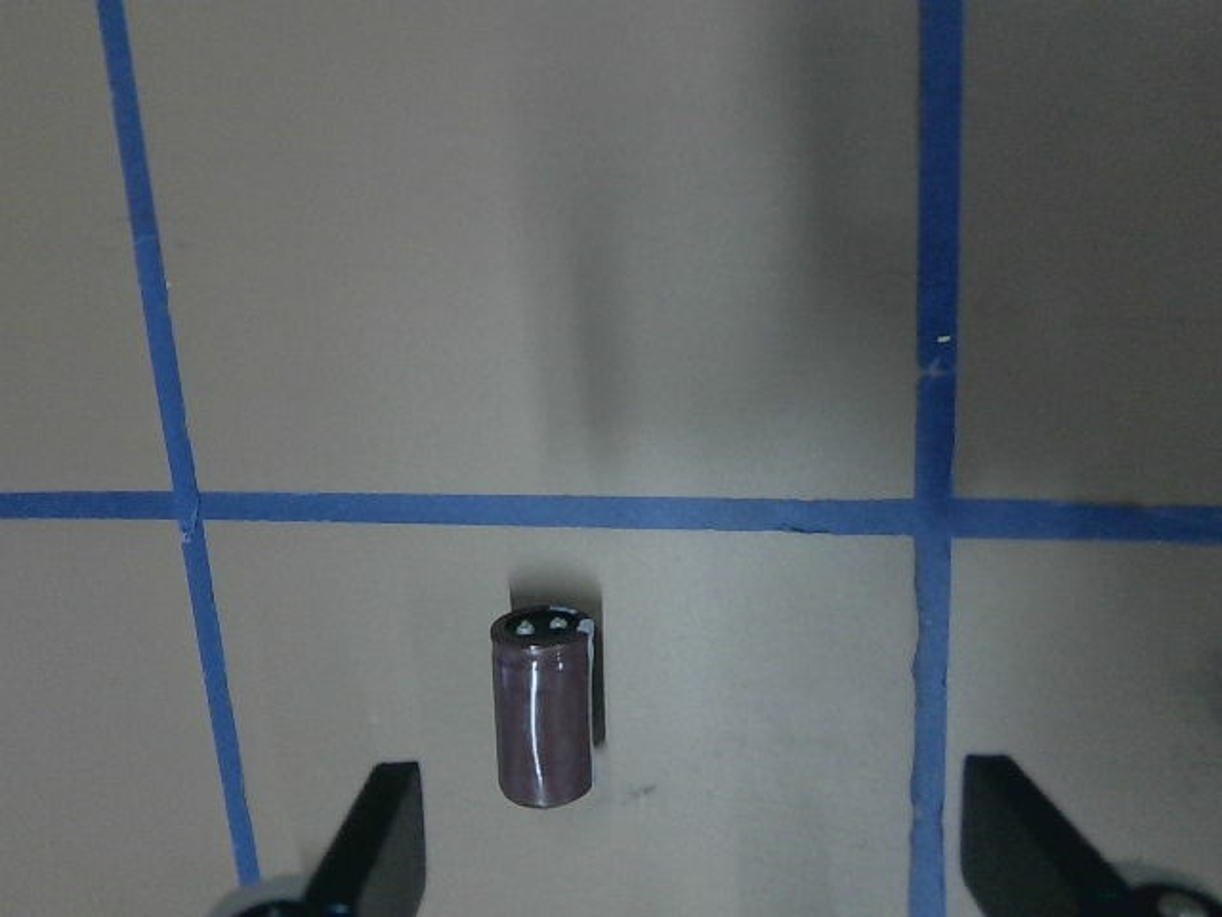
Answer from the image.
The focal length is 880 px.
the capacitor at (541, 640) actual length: 5.7 cm
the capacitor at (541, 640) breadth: 2.7 cm
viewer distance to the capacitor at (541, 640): 24.5 cm
